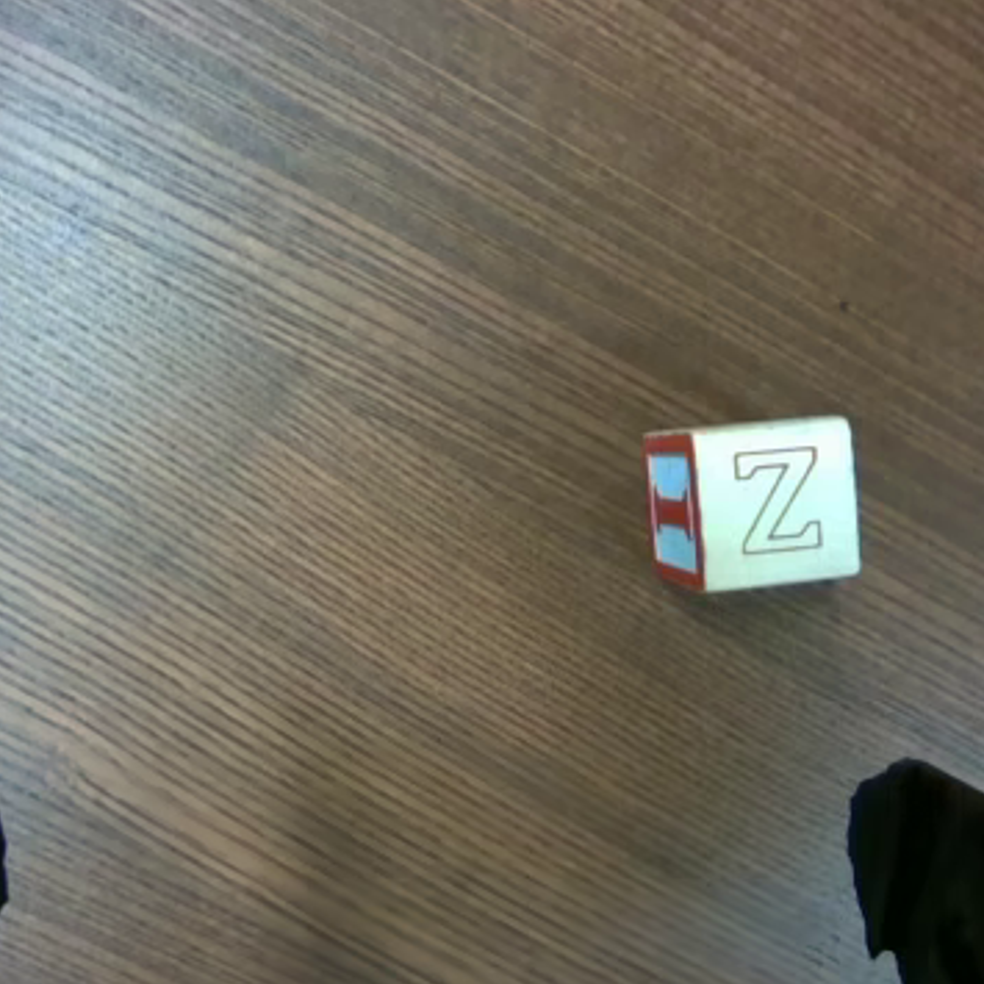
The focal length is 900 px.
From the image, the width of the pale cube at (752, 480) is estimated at 3.7 centimeters.
